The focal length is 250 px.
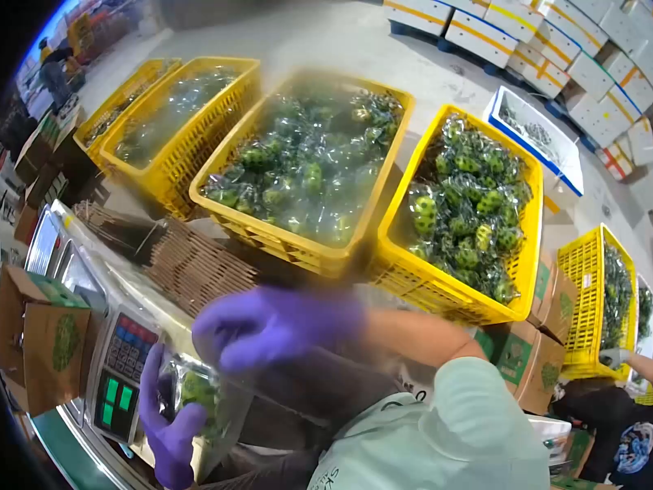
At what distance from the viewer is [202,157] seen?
726 millimetres

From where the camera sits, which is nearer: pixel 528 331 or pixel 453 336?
pixel 453 336

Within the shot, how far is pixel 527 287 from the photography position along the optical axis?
45.9cm

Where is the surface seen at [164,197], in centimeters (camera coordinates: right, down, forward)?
(-50.8, -14.7, 65.4)

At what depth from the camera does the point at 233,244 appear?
0.775 metres

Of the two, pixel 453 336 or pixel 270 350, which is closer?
pixel 270 350

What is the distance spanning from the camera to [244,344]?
0.656ft

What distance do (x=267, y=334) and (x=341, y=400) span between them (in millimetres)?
256

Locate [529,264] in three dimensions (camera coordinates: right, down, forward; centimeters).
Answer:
(51.6, 4.8, 48.8)

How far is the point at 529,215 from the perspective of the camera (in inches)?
21.78

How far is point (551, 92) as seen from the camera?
1.181 m

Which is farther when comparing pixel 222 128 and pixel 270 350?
pixel 222 128

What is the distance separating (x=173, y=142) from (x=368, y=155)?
0.572m

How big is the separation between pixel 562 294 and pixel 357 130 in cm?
91.0

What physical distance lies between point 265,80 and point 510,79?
6.740 feet

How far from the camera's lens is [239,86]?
707 mm

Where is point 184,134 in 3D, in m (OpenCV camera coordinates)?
(-0.421, -0.313, 0.590)

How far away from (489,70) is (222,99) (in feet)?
6.549

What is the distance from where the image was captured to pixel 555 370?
18.85 inches

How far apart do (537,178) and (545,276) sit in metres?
0.332

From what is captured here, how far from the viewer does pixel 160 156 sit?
0.548 meters

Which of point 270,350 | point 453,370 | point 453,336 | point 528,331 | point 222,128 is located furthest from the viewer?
point 222,128

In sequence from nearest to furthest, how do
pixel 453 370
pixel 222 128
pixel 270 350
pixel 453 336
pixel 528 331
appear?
pixel 270 350 < pixel 453 370 < pixel 453 336 < pixel 528 331 < pixel 222 128
